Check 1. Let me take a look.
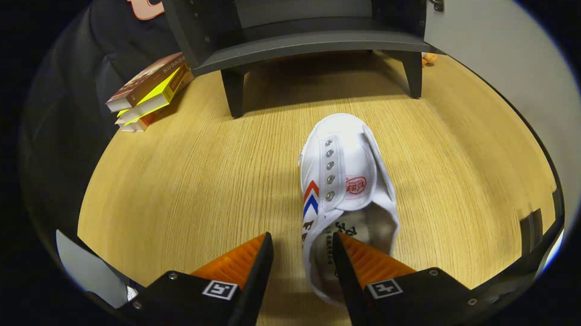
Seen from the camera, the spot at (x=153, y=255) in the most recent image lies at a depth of 0.194 m.
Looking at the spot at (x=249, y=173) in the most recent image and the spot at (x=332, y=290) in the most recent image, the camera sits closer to the spot at (x=332, y=290) in the most recent image.
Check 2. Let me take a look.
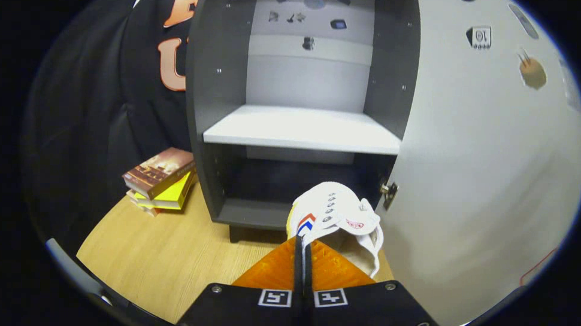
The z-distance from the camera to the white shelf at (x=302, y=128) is 0.352 m.
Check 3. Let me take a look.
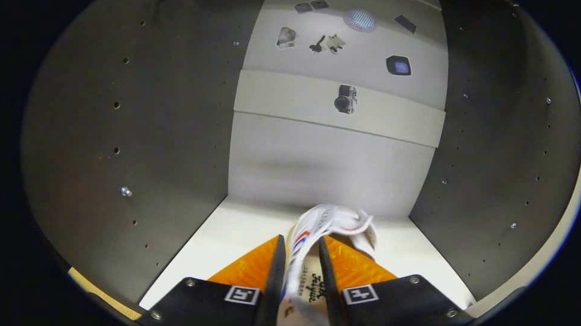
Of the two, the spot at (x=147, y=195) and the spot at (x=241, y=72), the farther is the spot at (x=241, y=72).
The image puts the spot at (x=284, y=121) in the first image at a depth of 0.291 m.
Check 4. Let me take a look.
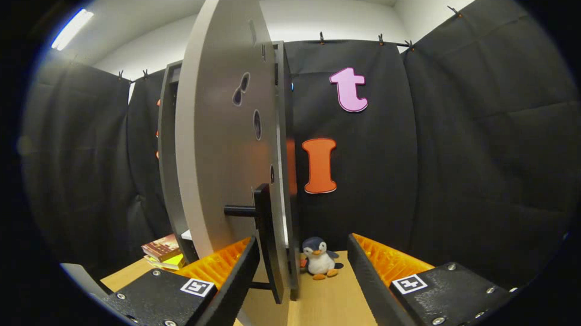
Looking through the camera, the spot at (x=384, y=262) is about 0.101 m away.
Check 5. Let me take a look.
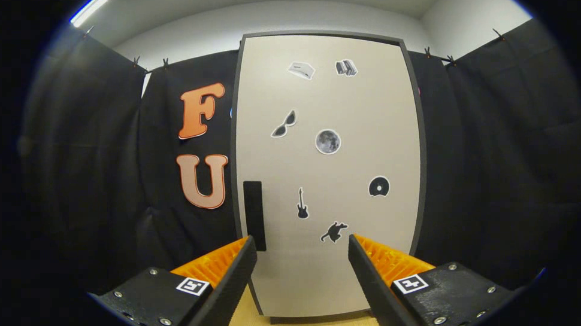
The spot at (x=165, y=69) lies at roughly 0.929 m from the camera.
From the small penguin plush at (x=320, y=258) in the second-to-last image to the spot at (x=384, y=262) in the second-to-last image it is 0.714 m.
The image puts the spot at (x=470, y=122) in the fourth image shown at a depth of 0.545 m.
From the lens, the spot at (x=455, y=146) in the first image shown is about 0.204 m away.
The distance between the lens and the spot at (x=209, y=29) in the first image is 0.225 m.
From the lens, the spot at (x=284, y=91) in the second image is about 0.510 m away.
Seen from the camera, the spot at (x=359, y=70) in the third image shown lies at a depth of 0.258 m.
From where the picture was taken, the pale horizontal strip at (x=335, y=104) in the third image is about 0.274 m away.
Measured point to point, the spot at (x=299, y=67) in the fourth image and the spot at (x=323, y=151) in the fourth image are 0.524 m apart.
